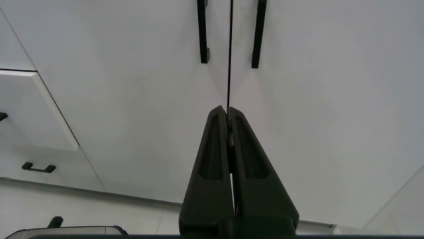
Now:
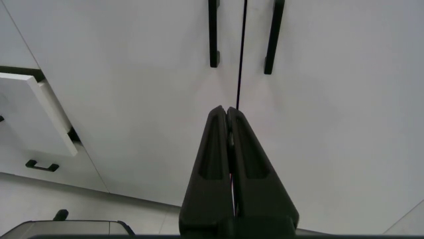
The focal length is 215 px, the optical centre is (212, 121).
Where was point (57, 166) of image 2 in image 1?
[54, 167]
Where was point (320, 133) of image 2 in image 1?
[307, 124]
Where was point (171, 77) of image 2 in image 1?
[165, 74]
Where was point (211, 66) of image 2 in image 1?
[202, 62]
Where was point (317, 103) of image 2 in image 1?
[303, 95]
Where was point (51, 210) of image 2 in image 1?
[47, 214]
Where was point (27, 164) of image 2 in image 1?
[23, 167]
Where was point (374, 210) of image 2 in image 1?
[362, 199]
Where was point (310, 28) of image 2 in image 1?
[292, 25]
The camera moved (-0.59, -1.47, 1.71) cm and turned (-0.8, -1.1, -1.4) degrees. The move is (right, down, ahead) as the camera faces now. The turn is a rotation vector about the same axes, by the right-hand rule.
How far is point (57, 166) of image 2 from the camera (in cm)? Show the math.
In image 1: (54, 167)
Lens distortion: small
Corrected for the turn = (54, 167) rotated by (0.8, 1.1, 1.4) degrees = (60, 160)
Shift in y = 160 - 166 = -6 px, too small to triangulate
Depth by eye ~ 63.8 cm
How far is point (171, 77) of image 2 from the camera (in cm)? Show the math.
In image 1: (165, 74)
Lens distortion: small
Corrected for the turn = (165, 74) rotated by (0.8, 1.1, 1.4) degrees = (170, 70)
Shift in y = 70 - 77 = -7 px, too small to triangulate
Depth by eye ~ 35.6 cm
